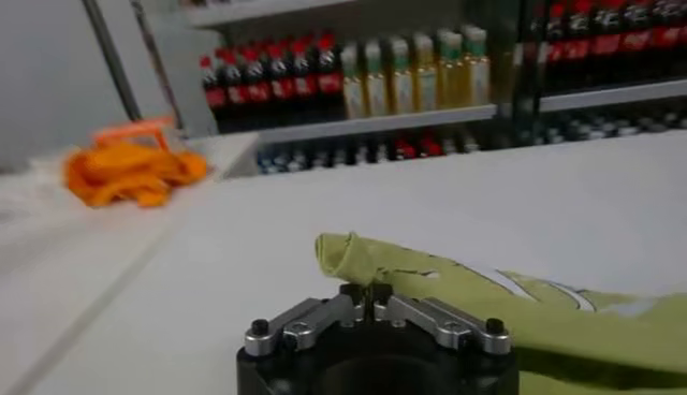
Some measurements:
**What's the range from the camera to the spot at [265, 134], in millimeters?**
around 1099 millimeters

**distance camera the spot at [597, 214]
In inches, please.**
around 15.4 inches

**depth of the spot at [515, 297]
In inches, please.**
around 11.1 inches

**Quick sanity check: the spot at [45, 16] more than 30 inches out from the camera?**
yes

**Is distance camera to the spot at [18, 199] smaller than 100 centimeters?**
yes

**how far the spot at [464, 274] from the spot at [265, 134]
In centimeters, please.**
around 90.0 centimeters

